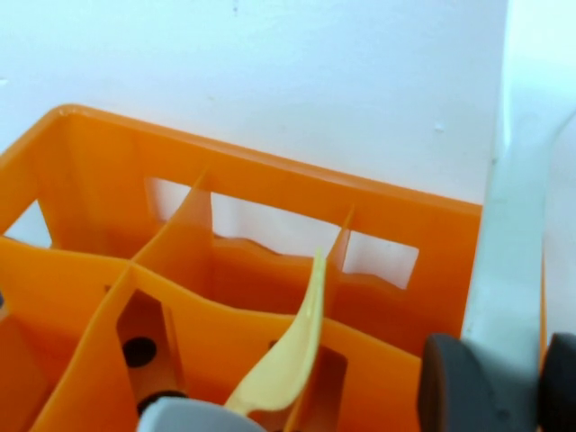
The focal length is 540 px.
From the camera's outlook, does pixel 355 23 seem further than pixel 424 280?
No

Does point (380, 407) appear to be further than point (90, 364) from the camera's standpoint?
Yes

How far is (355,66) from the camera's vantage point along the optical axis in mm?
193

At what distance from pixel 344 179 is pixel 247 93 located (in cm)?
5.1

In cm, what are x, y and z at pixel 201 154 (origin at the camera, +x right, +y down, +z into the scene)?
(-3.5, -3.0, 22.4)

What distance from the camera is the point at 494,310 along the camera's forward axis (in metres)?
0.123

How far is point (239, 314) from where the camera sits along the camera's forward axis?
0.182 m

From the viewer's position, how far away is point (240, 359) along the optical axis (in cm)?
19.9

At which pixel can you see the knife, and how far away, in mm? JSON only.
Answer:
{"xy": [517, 253], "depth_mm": 123}

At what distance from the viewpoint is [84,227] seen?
0.258 m

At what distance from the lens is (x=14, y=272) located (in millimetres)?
204

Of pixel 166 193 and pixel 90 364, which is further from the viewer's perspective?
pixel 166 193

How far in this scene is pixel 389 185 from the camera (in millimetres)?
215

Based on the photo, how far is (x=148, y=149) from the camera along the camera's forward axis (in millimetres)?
229

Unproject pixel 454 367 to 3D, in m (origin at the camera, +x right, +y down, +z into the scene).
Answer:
(0.030, 0.025, 0.098)

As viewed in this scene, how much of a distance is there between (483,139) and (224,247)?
0.410ft

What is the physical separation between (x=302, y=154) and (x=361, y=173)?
0.083 feet
